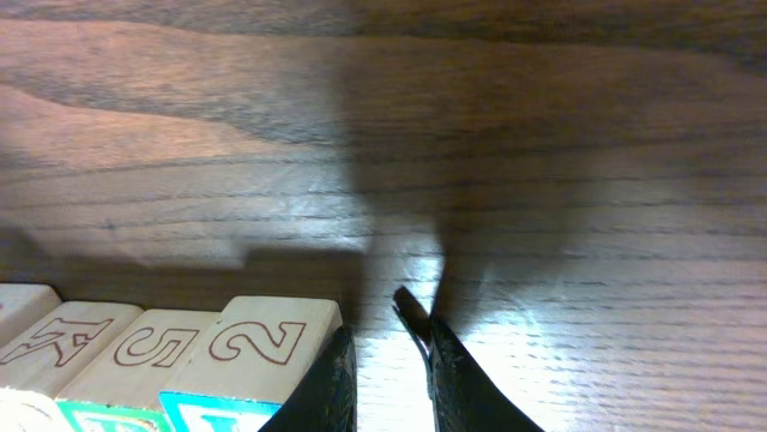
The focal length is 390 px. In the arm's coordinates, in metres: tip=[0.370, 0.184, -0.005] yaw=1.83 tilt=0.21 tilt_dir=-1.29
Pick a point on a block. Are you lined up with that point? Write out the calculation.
Block: at (224, 394)
Spot straight below the gripper: (383, 341)
Gap right in the image ~ -0.025 m
Gap up in the image ~ 0.009 m (measured in the arm's xy plane; from this camera angle, the point appears below the landing spot)
Image right, in the arm's axes = (cos(yaw), sin(yaw)) = (cos(1.83), sin(1.83)) = (-0.256, 0.967)
Image up, in the arm's axes = (-sin(yaw), cos(yaw)) = (-0.967, -0.256)
Move = gap right * image right + gap up * image up = -0.025 * (-0.256, 0.967) + 0.009 * (-0.967, -0.256) = (-0.002, -0.026) m
Target = tip + move = (0.370, 0.184) + (-0.002, -0.026) = (0.368, 0.158) m
Length of the move = sqrt((-0.002)**2 + (-0.026)**2) = 0.026 m
Lined up (within 0.02 m)? 0.026 >= 0.02, so no
